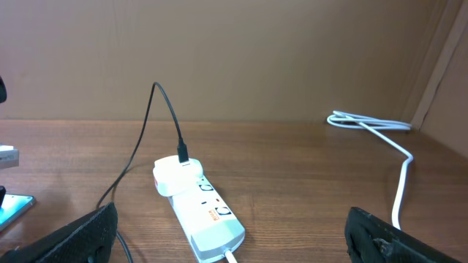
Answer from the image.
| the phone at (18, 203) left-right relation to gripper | Left |
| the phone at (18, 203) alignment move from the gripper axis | Left: 11.9 in; down: 6.3 in |
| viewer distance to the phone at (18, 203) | 13.1 in |
